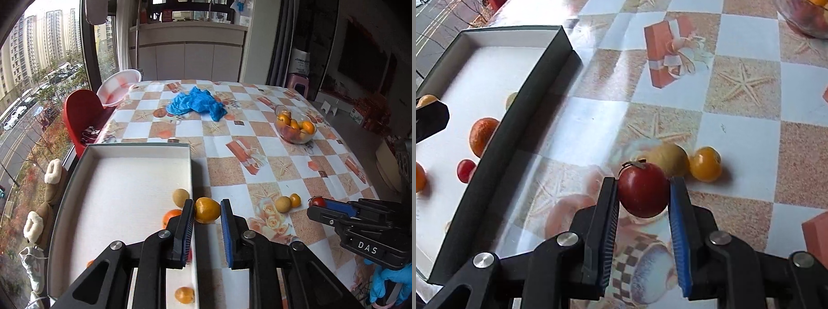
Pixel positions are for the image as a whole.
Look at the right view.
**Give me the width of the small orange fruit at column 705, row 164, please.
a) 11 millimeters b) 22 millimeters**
b

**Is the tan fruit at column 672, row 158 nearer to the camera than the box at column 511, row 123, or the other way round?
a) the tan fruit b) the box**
a

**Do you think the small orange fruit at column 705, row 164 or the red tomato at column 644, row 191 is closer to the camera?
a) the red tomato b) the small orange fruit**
a

